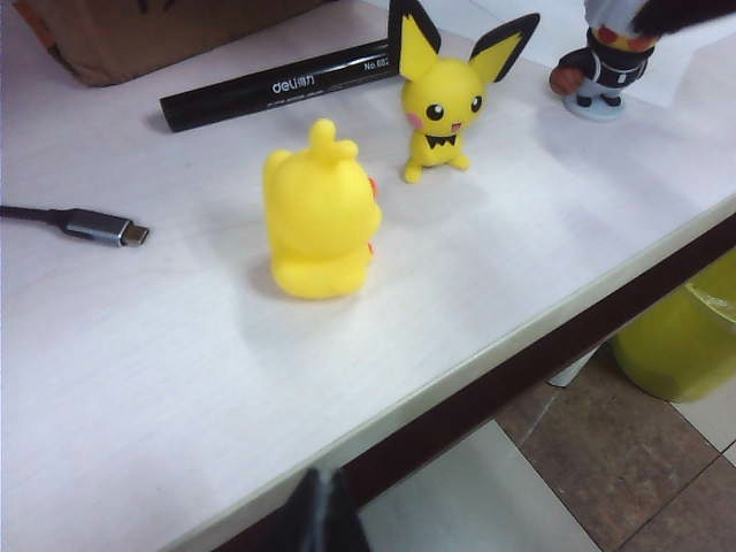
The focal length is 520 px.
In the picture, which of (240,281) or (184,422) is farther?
(240,281)

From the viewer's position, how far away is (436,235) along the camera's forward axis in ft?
0.696

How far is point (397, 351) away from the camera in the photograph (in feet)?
0.586

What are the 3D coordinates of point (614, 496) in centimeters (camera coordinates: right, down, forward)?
(38.4, 35.5, 85.0)

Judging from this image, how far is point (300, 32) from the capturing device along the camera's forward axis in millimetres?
302

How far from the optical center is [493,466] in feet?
2.927

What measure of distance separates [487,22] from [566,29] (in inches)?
1.90

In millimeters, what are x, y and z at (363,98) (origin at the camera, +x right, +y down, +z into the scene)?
(-7, -91, 267)

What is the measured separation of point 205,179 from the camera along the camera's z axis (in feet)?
0.740

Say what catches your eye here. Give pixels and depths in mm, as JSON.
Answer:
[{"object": "doll", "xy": [604, 69], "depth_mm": 240}]

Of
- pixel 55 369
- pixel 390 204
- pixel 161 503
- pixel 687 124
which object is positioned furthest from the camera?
pixel 687 124

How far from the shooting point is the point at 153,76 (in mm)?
269

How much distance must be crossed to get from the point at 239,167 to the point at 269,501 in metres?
0.141

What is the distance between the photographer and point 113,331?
17.9cm

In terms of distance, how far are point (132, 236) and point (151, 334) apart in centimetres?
4.3

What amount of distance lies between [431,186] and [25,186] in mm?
171

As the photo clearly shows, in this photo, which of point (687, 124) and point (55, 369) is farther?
point (687, 124)

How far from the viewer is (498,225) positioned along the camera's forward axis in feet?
0.711
